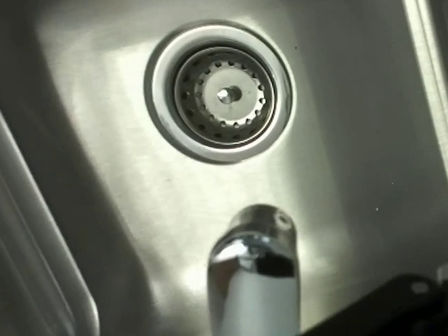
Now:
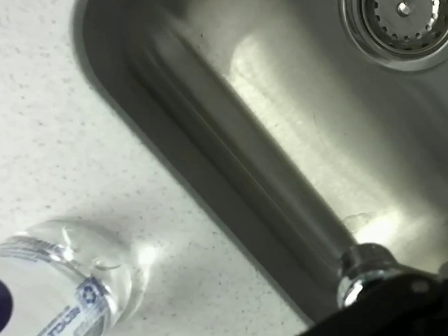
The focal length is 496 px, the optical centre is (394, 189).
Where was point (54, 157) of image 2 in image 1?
out of view
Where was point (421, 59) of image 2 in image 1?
[227, 151]
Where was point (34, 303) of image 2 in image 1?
out of view
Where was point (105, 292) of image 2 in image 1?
out of view
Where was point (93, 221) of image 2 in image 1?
out of view
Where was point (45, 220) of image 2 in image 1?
out of view
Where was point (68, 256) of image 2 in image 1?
out of view
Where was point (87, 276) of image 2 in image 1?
out of view
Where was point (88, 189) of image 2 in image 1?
out of view
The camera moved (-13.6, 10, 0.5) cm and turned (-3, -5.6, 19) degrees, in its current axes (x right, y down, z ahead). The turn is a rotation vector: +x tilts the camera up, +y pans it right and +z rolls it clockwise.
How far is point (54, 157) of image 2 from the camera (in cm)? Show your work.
Same point in image 1: out of view, so can't triangulate
Depth by eye: about 27.3 cm
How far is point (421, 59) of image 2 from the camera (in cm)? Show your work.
Same point in image 1: (227, 151)
Lens distortion: small
Without the rotation = (227, 151) rotated by (3, 5.6, -19) degrees = (271, 174)
Disparity in x = 271 - 421 = -150 px
Pixels from centre = 271 - 394 = -123 px
Depth = (focal length * move right - pixels from centre * move ahead) / disparity = (496 * (-13.6) - (-123) * 0.5) / (-150) = (-6745.6 - (-61.5)) / (-150) = -6684.1 / (-150) = 44.6 cm
